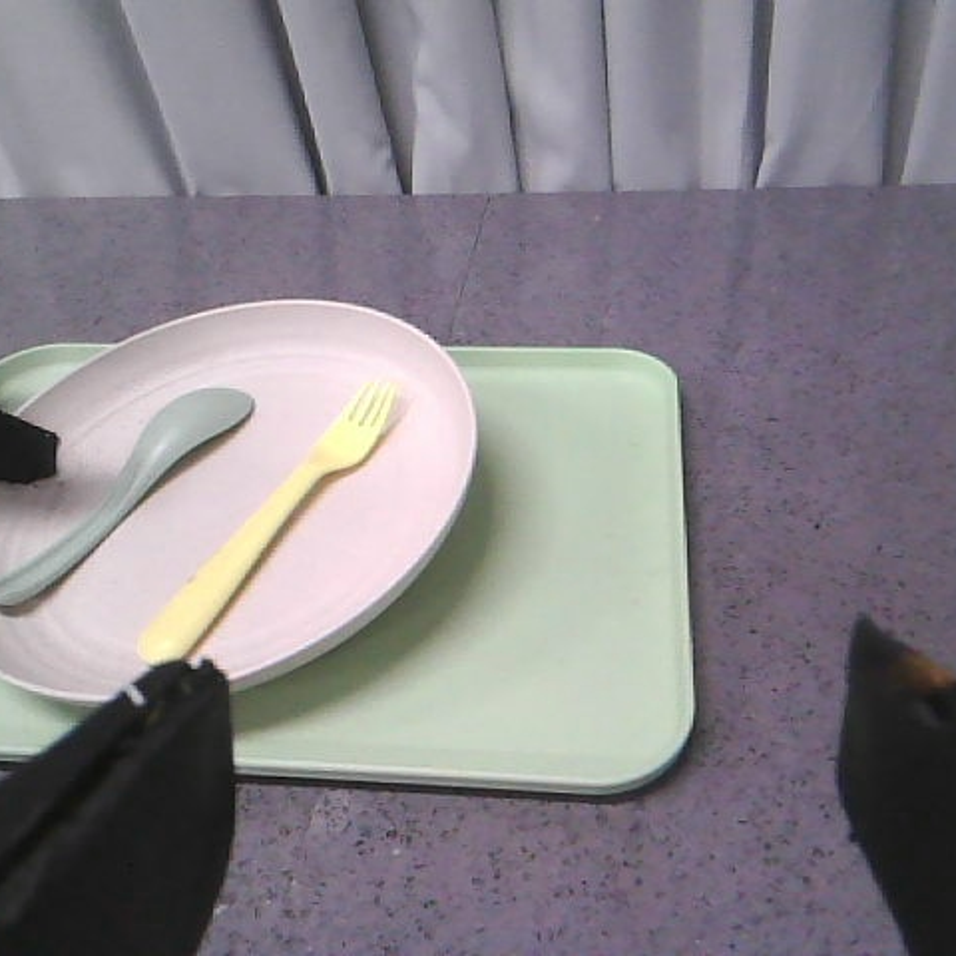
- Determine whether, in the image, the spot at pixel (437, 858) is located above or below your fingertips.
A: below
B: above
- A
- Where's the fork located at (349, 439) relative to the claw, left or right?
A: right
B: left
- B
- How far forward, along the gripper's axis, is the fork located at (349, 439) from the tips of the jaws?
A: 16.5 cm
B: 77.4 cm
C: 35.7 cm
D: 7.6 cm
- C
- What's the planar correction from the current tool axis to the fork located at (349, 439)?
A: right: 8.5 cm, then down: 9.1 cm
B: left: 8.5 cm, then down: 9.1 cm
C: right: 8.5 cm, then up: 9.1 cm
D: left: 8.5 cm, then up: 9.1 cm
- B
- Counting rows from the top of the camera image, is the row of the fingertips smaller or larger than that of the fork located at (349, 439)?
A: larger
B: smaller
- A
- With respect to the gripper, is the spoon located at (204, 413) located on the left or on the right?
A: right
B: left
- B
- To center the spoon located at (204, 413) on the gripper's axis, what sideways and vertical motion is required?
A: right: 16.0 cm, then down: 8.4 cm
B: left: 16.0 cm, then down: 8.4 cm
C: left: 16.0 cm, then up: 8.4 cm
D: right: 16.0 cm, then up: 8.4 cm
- B
